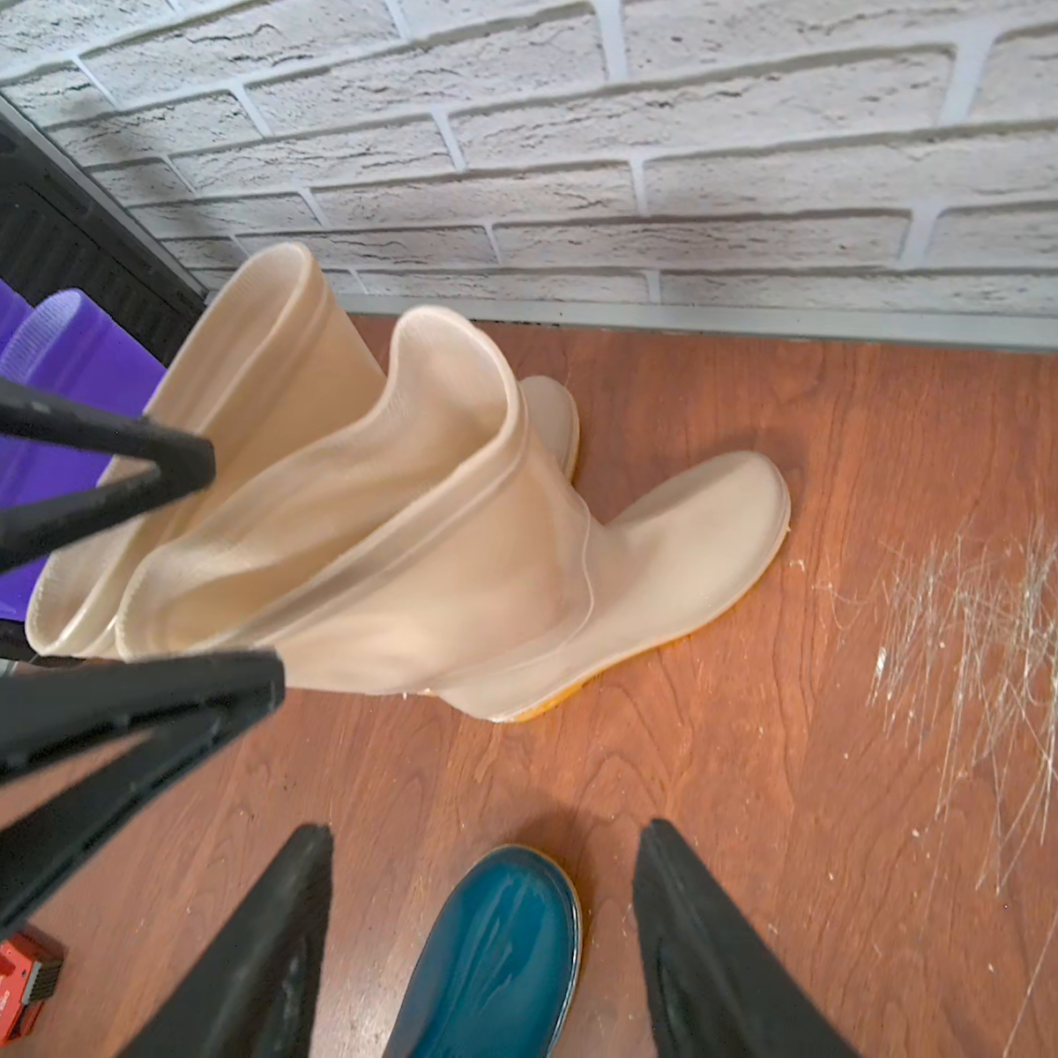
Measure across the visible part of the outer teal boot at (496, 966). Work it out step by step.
Physical span ≈ 8.4 cm
Edges: (427, 941), (571, 994)
Apparent span = √((571 − 427)² + (994 − 941)²) = 153 px
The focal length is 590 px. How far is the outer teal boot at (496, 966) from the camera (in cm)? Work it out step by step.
Depth = focal length × physical span ÷ apparent span = 590 × 8.4 ÷ 153 = 32.4 cm
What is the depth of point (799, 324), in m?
0.43
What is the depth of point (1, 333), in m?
0.35
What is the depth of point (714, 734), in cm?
35.6
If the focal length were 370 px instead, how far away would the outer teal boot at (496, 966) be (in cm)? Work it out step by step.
Depth = focal length × physical span ÷ apparent span = 370 × 8.4 ÷ 153 = 20.3 cm
